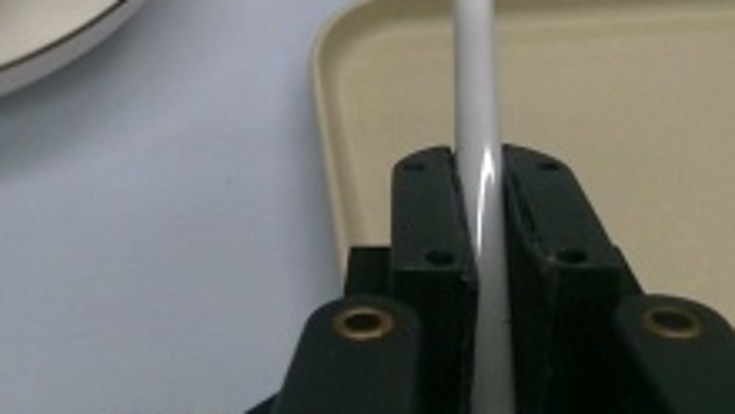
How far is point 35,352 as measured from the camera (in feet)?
0.584

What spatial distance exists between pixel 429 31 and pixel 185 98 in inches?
3.34

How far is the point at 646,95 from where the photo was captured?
0.237 m

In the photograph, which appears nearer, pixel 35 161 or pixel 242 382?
pixel 242 382

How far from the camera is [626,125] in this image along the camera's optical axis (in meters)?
0.228

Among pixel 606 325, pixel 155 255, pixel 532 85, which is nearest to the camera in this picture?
pixel 606 325

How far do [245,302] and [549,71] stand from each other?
0.127m

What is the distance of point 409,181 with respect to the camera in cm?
9.6

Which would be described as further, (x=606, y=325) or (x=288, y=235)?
(x=288, y=235)

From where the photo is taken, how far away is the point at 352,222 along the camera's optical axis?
19.9 cm

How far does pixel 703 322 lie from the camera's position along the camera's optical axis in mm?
70

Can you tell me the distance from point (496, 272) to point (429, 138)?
133 mm

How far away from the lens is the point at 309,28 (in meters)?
0.249

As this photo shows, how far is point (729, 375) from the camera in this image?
62mm

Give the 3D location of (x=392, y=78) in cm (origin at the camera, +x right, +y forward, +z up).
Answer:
(0.8, 23.4, 4.2)

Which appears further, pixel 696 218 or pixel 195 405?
pixel 696 218

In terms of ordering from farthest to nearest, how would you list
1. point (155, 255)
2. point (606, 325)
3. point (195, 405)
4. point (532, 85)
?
point (532, 85) > point (155, 255) > point (195, 405) > point (606, 325)

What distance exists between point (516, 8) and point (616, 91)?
0.047 m

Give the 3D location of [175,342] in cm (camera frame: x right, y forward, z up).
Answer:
(-4.7, 18.1, -3.3)

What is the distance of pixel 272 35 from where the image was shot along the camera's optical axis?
24.7 centimetres

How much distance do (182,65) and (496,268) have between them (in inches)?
6.78

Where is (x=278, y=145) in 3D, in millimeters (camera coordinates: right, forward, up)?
(-26, 219, 19)

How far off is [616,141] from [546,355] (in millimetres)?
163
